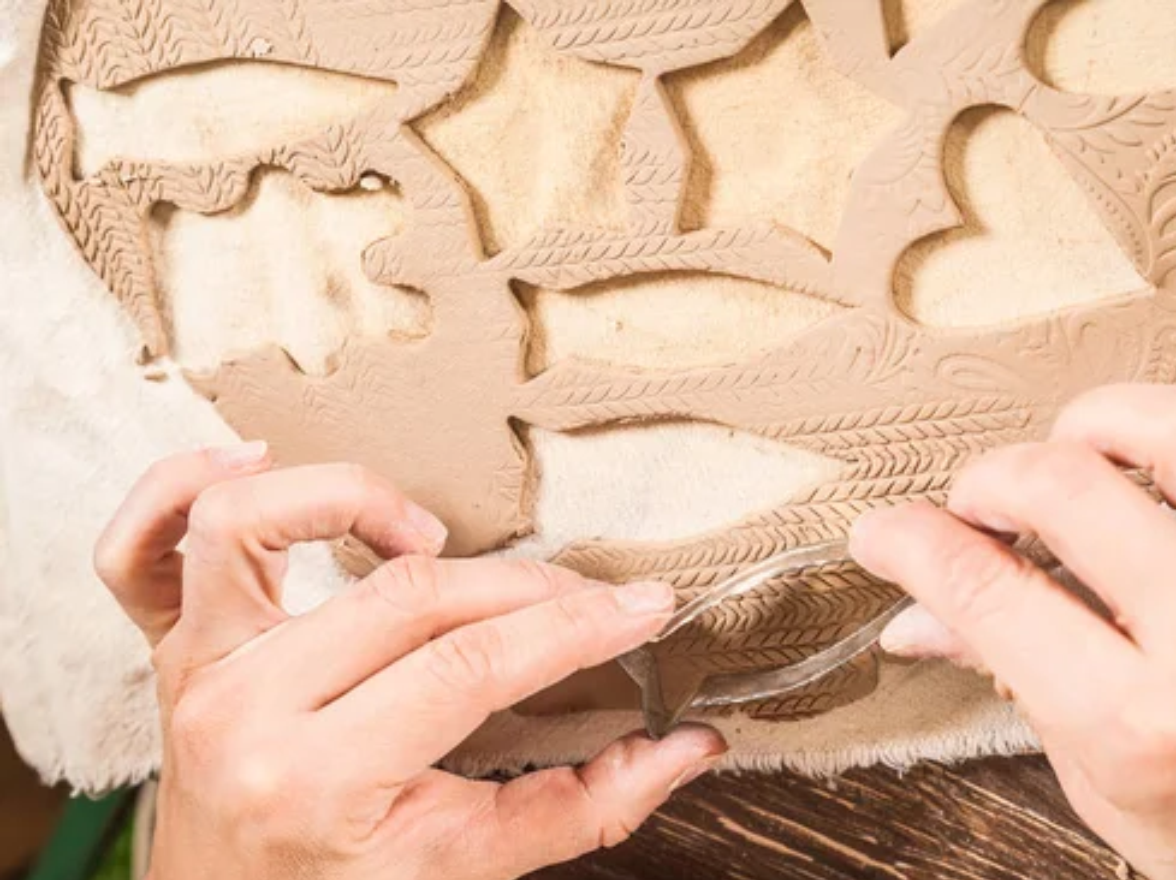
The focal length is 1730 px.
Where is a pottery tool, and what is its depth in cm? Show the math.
Position in the image: (763, 679)
Endpoints: (643, 688), (1032, 539)
Span in pixels = √((1032 - 643)² + (688 - 539)²) = 417 px
Actual span ≈ 8.5 cm
Depth = focal length × actual span / span in pixels = 1730 × 8.5 / 417 = 35.3 cm
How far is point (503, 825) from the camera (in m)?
0.326
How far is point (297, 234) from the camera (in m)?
0.369
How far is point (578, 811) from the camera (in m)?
0.333
